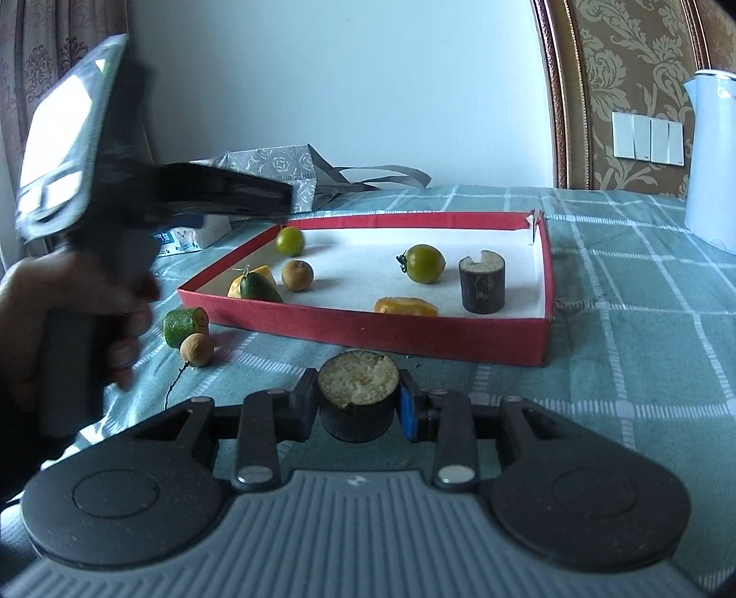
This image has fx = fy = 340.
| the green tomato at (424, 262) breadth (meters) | 0.035 |
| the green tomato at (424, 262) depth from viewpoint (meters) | 0.280 |
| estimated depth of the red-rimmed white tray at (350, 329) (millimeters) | 224 |
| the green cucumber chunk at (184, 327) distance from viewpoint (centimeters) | 25.6 |
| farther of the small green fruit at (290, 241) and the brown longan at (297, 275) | small green fruit |
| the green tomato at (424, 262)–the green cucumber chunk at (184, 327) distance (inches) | 8.1 |
